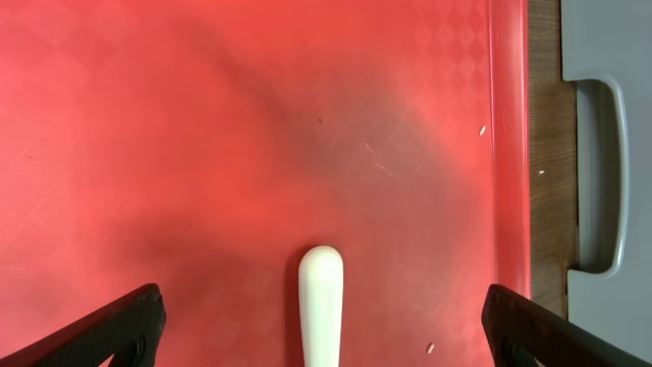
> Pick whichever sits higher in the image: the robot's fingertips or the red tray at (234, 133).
The red tray at (234, 133) is higher in the image.
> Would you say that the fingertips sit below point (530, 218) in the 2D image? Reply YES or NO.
YES.
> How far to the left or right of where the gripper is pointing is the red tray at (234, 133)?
Should be 3.7 cm left.
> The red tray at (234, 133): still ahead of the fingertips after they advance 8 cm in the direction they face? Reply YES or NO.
NO.
